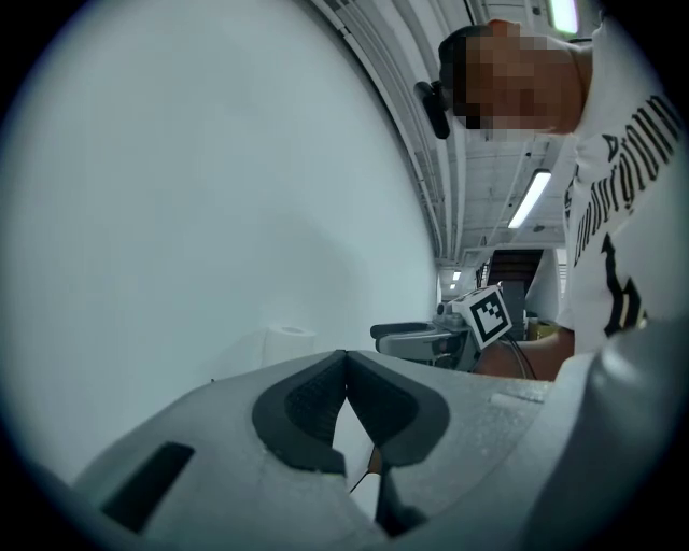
(1) how far away is the point at column 365, row 155 from the camera in this shot
(Unit: centimeters) Answer in JSON.
Solution: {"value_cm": 61.9}
(2) Where along the depth axis is the point at column 333, row 253, counting from the camera, in centimeters? Answer in JSON.
Solution: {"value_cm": 44.3}
(3) Quick one: depth of the point at column 296, row 152, in centimeters? Answer in JSON.
Solution: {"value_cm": 32.2}
(4) Tell me how far into the scene the point at column 220, row 265 sits, measured from the camera. (Unit: centimeters) Answer in JSON.
Solution: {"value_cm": 21.1}
(5) depth check: the point at column 422, row 187 vs the point at column 312, row 129, which is farther
Answer in JSON.
Solution: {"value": "point at column 422, row 187"}
(6) How far away from the viewer does the point at column 486, row 243 sit, in centimeters? Answer in JSON.
Solution: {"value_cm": 273.1}
(7) So how far is the point at column 296, row 152 from the point at column 365, row 155, in centimeters? Answer in JSON.
Solution: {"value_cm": 42.9}
